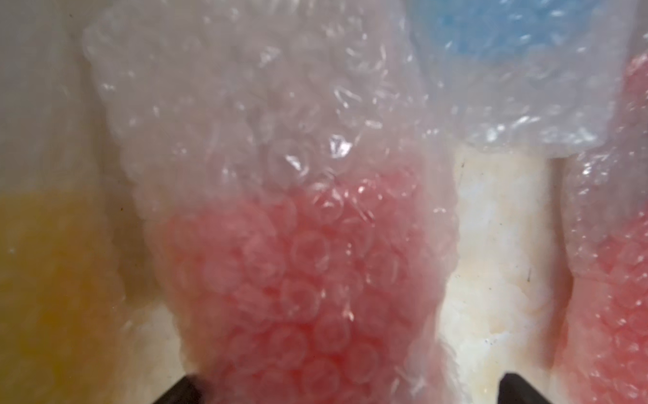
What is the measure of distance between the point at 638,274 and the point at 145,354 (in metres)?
0.221

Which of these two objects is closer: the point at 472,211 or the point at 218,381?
the point at 218,381

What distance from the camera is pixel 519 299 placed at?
179mm

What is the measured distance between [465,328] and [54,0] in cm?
23.0

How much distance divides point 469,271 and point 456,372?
52mm

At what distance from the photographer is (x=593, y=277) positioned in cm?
15.4

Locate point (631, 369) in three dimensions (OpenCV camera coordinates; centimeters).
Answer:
(13.9, 7.1, 13.4)

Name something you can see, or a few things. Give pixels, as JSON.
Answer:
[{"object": "red wine glass", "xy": [297, 303]}]

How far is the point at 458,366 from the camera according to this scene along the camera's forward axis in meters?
0.173

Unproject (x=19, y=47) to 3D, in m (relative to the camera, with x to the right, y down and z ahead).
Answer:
(-0.113, -0.054, 0.132)

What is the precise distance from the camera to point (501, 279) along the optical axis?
17.6 cm

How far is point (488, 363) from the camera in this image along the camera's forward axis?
17.7 cm

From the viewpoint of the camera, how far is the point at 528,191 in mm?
176

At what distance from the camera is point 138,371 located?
14.2 centimetres

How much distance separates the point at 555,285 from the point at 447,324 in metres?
0.075

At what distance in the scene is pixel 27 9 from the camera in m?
0.132
